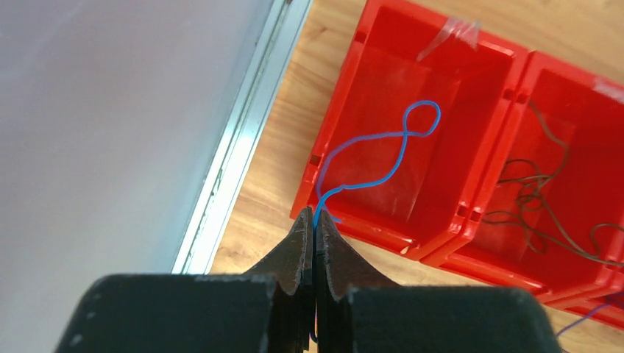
> i need the depth for the spot at pixel <488, 277>
Measure in mm.
It's about 276 millimeters away.
> When you look at this picture and think about how far things are from the camera, which would you say is nearer, the spot at pixel <395, 99> or the spot at pixel <74, 54>?
The spot at pixel <74, 54>, it seems.
> Say the depth of the spot at pixel <413, 57>. Measure in mm.
Maybe 280 millimeters.
> Need the closer of the spot at pixel <121, 233> and the spot at pixel <286, 147> to the camera.
Pretty sure it's the spot at pixel <121, 233>.
> Could you check if the spot at pixel <316, 22> is closer to the camera than 160 millimeters? Write 1 for yes and 0 for no.
0
